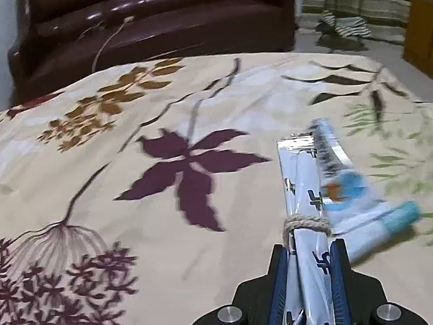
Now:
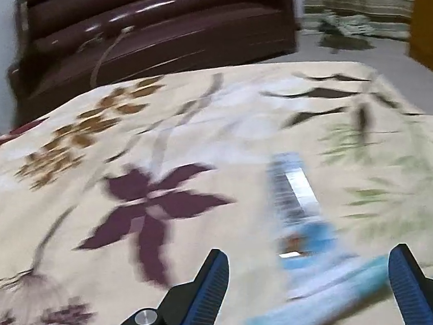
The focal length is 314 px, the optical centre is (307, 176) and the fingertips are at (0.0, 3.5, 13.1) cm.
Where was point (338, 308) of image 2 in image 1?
[375, 241]
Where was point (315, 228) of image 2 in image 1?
[352, 178]
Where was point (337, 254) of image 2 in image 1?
[371, 198]
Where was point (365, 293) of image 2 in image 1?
[397, 229]
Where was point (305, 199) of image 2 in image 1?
[341, 156]
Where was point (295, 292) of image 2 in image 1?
[337, 229]
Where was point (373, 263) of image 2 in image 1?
[402, 206]
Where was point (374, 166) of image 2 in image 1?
[390, 138]
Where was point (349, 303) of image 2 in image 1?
[384, 237]
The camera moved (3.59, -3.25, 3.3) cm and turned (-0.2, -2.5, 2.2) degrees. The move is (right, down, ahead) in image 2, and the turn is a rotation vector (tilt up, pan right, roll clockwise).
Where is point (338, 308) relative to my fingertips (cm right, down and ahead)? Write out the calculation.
Match in image 1: (375, 241)
Lens distortion: too large to triangulate
Depth ~ 16.0 cm
Right of the camera ~ 1.7 cm
Down from the camera ~ 7.2 cm
Offset = (right, down, depth) - fingertips = (1.7, 7.2, 16.0) - (0.0, 3.5, 13.1) = (1.7, 3.7, 2.9) cm
Between the fingers? no
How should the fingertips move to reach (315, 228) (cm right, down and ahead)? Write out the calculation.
Match in image 1: (352, 178)
Lens distortion: small
Corrected for the turn = (352, 178) rotated by (0.2, 2.5, -2.2) degrees = (366, 175)
Disparity in y = 175 - 228 = -53 px
Pixels from centre = 175 - 176 = -1 px
Depth = (focal length * move down - pixels from centre * move ahead) / disparity = (314 * (-3.25) - (-1) * 3.3) / (-53) = (-1020.5 - (-3.3)) / (-53) = -1017.2 / (-53) = 19.2 cm
Right of the camera = (x - centre x) * depth / focal length = (315 - 307) * 19.2 / 314 = 0.5 cm
Down from the camera = (y - centre y) * depth / focal length = (228 - 176) * 19.2 / 314 = 3.2 cm
Offset = (right, down, depth) - fingertips = (0.5, 3.2, 19.2) - (0.0, 3.5, 13.1) = (0.5, -0.3, 6.1) cm
Between the fingers? no
